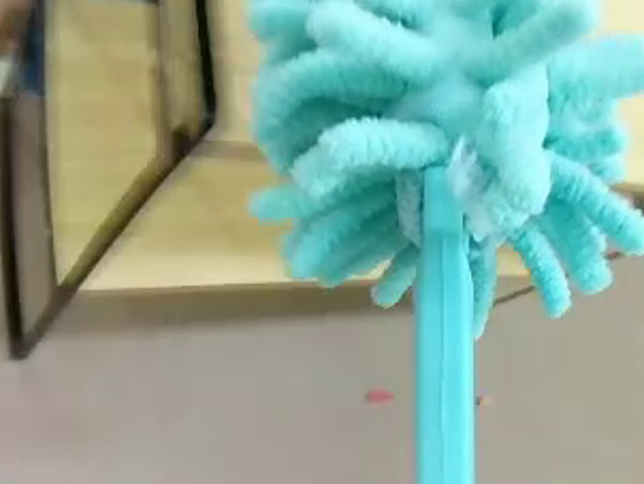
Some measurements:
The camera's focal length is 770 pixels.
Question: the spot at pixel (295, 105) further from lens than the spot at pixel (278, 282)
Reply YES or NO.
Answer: NO

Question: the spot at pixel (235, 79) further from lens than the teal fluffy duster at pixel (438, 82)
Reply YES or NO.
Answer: YES

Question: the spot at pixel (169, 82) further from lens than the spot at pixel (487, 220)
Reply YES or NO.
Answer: YES

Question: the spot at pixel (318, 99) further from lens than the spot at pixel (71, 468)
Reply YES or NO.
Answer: NO

